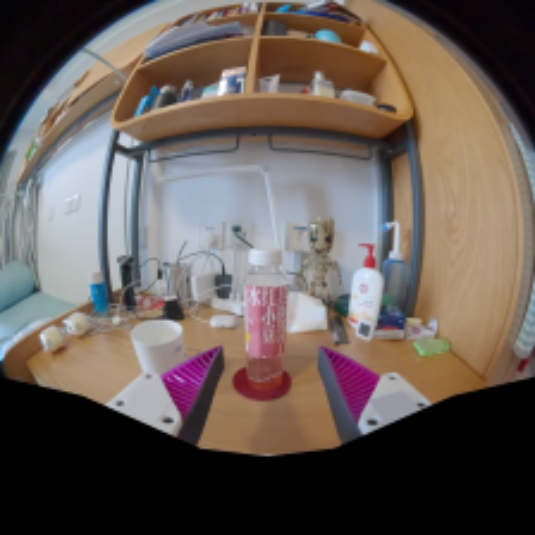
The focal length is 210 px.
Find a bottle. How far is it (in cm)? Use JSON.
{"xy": [266, 287], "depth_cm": 22.6}
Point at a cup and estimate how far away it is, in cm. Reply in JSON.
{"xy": [156, 345], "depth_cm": 20.5}
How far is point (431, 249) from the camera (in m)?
0.39
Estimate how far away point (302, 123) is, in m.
0.45
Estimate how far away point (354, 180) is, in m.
0.60
